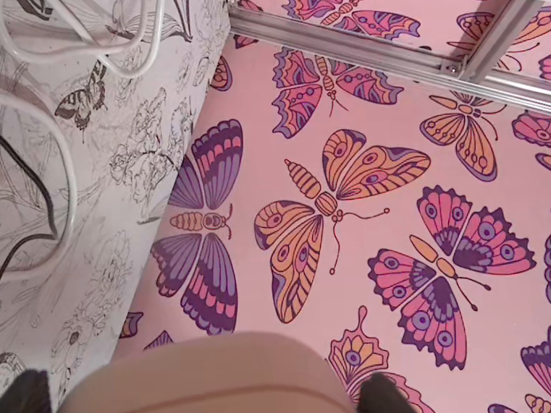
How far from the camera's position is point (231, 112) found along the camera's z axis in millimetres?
838

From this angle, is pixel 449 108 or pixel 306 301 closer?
pixel 306 301

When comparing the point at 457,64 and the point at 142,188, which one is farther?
the point at 457,64

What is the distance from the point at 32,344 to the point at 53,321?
33 millimetres

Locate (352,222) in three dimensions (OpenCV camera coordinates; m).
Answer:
(0.112, 0.018, 0.791)

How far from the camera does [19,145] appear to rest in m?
0.35

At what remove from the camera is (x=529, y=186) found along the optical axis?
79.3 centimetres

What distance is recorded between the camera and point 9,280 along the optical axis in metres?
0.39

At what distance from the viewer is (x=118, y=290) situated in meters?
0.66

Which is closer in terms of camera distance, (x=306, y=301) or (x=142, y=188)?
(x=142, y=188)

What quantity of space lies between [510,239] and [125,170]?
1.838 ft

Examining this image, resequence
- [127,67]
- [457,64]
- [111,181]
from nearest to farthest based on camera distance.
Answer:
[127,67] → [111,181] → [457,64]

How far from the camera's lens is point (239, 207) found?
0.80 m

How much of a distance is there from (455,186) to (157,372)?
0.77 meters

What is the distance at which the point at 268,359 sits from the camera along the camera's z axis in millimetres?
85

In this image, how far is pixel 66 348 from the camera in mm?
556

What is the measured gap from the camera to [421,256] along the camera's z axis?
2.548ft

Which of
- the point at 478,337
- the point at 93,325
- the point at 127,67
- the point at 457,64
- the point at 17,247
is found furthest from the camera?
the point at 457,64

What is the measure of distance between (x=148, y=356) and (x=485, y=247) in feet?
2.50

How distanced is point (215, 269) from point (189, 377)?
0.71m

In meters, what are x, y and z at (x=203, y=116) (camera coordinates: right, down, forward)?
(-0.130, -0.150, 0.838)

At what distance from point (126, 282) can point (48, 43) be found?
0.41m

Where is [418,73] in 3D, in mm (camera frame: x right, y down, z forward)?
(231, -211, 827)
